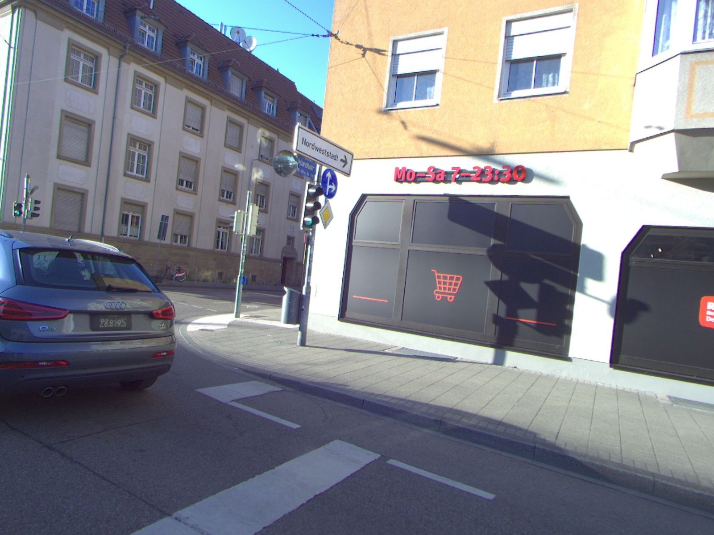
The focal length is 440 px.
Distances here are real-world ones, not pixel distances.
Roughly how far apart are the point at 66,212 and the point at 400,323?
19.5 m

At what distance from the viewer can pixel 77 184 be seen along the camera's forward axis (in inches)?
851

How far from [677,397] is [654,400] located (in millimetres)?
703

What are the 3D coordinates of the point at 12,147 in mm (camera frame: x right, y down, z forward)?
(-15176, -5059, 19193)

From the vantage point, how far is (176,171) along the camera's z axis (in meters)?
26.4

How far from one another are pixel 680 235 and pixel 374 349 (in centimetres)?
579

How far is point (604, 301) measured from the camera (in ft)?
26.2

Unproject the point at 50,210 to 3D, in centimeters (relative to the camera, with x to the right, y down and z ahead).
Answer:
(-1453, -261, 2065)

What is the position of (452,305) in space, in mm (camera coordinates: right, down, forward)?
(2010, 774, 9294)

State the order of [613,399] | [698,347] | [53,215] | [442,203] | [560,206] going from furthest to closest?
1. [53,215]
2. [442,203]
3. [560,206]
4. [698,347]
5. [613,399]

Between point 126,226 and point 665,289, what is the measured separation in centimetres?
2457

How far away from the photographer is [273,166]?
7.96 metres

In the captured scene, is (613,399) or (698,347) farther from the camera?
(698,347)

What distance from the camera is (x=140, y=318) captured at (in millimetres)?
3949

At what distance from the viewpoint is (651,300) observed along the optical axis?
7.71 m

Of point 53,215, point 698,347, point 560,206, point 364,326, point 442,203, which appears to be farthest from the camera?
point 53,215

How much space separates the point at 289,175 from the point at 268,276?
2660 centimetres

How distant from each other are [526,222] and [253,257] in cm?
2621

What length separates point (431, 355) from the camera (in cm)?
908

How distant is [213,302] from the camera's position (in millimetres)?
16762

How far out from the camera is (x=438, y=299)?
30.8 feet

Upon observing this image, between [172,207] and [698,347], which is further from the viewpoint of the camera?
[172,207]

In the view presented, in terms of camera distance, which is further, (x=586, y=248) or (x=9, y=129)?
(x=9, y=129)
